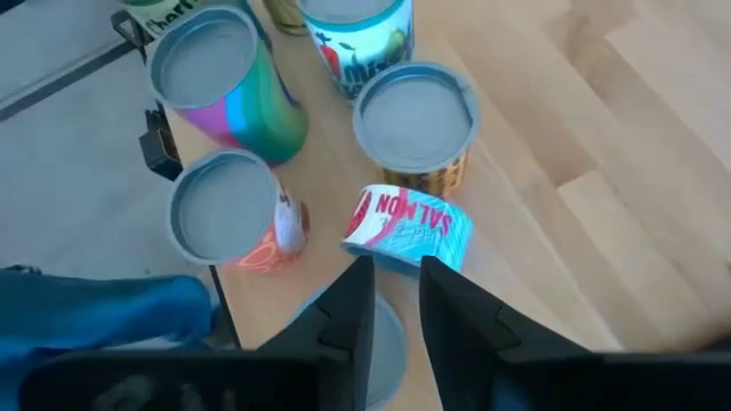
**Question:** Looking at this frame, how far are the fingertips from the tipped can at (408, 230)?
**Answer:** I estimate 2.7 inches.

